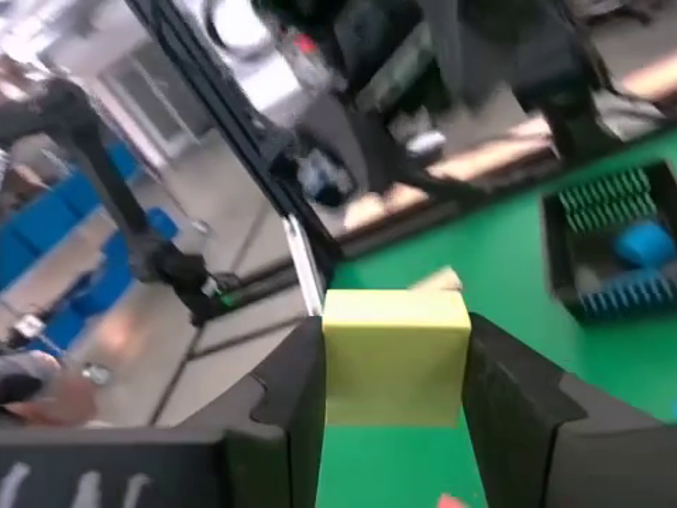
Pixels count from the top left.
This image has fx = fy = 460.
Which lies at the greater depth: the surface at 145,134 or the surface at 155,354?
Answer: the surface at 145,134
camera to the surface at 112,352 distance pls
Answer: 3229mm
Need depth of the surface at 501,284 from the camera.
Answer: 446mm
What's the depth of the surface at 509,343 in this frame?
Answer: 87mm
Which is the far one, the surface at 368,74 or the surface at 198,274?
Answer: the surface at 198,274
